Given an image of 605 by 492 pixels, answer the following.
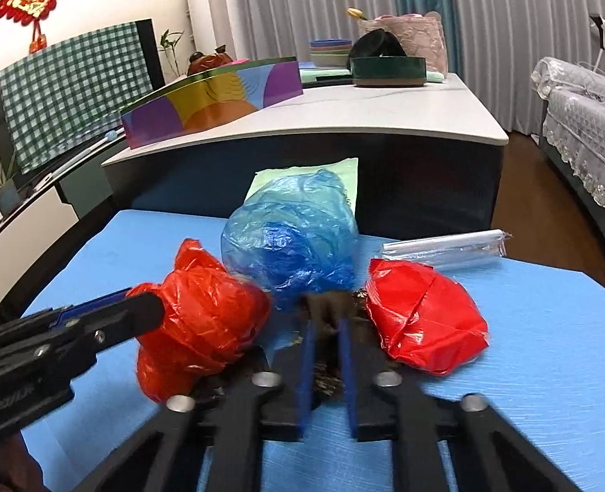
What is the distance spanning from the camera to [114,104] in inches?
44.79

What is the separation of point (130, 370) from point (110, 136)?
145.0 cm

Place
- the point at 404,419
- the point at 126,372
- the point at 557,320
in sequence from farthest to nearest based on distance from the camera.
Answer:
1. the point at 126,372
2. the point at 557,320
3. the point at 404,419

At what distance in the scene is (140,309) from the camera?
0.109m

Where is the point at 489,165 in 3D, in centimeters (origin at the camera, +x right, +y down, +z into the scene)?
(13.2, -6.0, 16.2)

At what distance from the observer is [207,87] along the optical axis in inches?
11.13

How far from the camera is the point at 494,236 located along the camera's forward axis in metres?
0.170

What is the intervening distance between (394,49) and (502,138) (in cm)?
48.1

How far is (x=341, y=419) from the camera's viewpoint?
128 mm

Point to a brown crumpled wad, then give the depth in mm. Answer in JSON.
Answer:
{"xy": [326, 305], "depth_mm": 122}

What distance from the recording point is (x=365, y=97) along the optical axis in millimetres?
320

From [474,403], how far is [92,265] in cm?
42.9

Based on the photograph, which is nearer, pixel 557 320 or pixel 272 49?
pixel 557 320

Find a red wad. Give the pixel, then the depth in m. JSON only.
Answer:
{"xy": [421, 319], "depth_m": 0.134}

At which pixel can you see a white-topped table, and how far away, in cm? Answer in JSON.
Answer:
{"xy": [371, 119], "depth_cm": 21.3}

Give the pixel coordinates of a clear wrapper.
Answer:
[445, 248]

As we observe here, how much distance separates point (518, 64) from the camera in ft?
3.678

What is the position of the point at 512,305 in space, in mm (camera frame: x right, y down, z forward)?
(147, 41, 154)

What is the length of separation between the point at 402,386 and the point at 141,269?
295 millimetres

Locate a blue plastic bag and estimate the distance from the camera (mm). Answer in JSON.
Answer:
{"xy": [289, 242], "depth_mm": 145}

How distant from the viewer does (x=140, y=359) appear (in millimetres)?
138

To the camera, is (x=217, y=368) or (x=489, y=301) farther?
(x=489, y=301)
